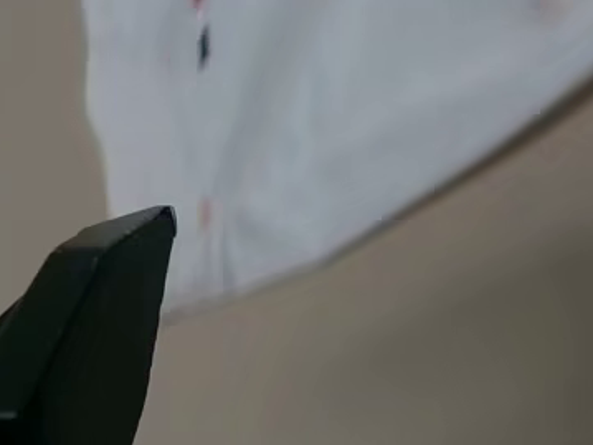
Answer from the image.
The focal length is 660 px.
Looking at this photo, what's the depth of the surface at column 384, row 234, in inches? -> 6.7 in.
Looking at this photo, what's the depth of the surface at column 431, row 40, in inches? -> 6.8 in.
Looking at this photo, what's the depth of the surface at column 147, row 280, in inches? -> 3.7 in.
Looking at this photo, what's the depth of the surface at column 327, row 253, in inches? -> 7.0 in.
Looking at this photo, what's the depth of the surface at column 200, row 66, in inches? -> 8.6 in.
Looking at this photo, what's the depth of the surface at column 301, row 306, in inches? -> 7.0 in.
